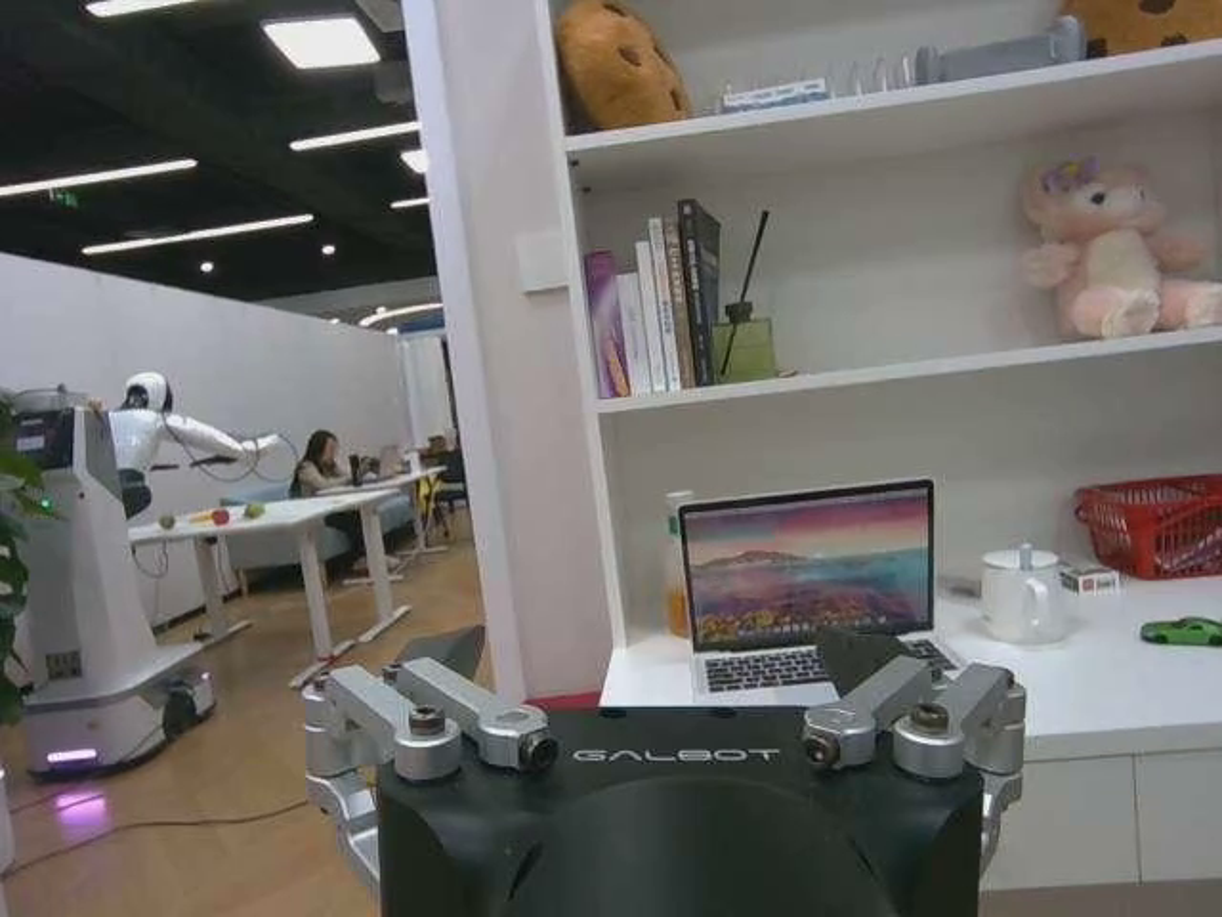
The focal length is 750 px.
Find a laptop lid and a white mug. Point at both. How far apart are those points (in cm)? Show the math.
Laptop lid: pixel (778, 564), depth ≈ 90.8 cm
White mug: pixel (1020, 587), depth ≈ 87.6 cm
Offset across the image ≈ 27.9 cm
Depth offset = 90.8 - 87.6 = 3.2 cm
Total distance = √(offset across the image² + depth offset²) = √(27.9² + 3.2²) = 28.1 cm
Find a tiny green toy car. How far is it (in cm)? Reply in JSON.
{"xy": [1190, 631], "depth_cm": 82.2}
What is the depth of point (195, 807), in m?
2.312
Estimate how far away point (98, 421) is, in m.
2.667
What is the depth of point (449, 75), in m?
1.218
